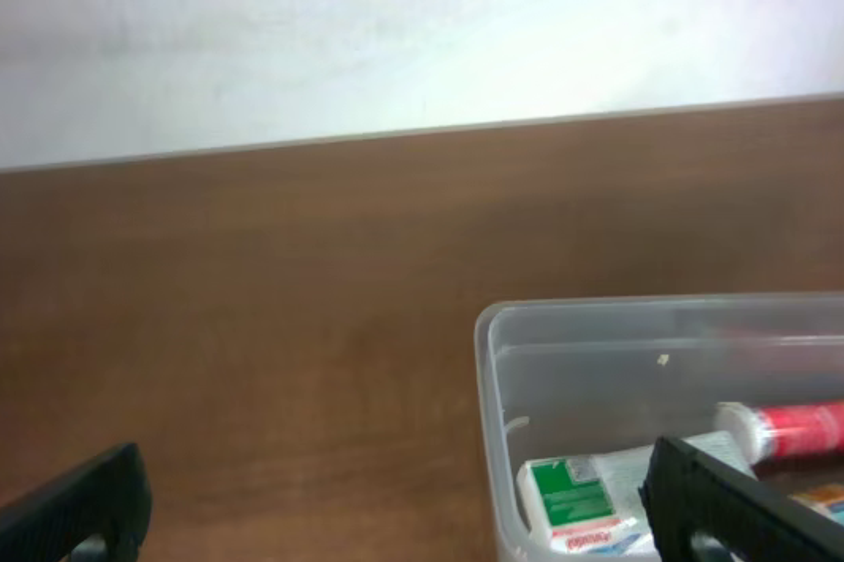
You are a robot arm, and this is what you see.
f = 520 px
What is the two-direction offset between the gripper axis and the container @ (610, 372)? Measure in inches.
4.9 inches to the right, then 4.3 inches down.
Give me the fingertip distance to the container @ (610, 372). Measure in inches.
9.7 inches.
